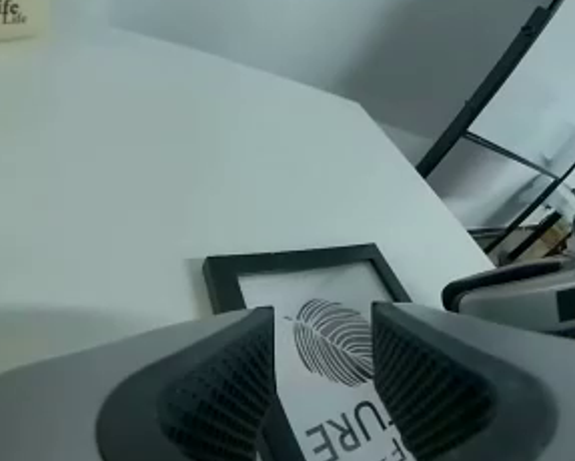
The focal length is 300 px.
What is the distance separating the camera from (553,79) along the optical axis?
54.0 cm

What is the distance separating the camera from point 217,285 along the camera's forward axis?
0.589 ft

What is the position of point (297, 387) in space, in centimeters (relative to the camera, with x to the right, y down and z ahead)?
(0.4, 8.7, 16.5)

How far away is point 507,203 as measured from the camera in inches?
75.59

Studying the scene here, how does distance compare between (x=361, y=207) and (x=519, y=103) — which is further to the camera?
(x=519, y=103)

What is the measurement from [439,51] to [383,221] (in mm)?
737

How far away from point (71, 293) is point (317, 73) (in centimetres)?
71.7

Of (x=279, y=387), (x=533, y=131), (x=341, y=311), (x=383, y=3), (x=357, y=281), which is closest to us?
(x=279, y=387)

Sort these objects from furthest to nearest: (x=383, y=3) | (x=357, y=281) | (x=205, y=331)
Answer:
(x=383, y=3)
(x=357, y=281)
(x=205, y=331)

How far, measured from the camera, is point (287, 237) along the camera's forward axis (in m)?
0.245

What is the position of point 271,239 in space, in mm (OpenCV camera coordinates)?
(-12, 7, 236)

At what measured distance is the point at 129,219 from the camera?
0.622ft

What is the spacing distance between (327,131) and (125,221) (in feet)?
1.040

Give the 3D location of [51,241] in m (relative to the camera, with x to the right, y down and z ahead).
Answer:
(-0.134, 0.012, 0.155)

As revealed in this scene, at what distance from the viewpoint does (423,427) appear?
8.0 cm

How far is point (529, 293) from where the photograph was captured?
0.482 ft

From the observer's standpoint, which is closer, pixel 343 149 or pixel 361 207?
pixel 361 207

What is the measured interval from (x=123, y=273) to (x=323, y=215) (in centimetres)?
17.7

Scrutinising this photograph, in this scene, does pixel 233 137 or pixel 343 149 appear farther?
pixel 343 149

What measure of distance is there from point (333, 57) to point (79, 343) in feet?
2.449

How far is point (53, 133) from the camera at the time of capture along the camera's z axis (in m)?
0.195

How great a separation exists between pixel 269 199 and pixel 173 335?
0.599 ft

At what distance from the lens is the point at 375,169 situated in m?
0.409
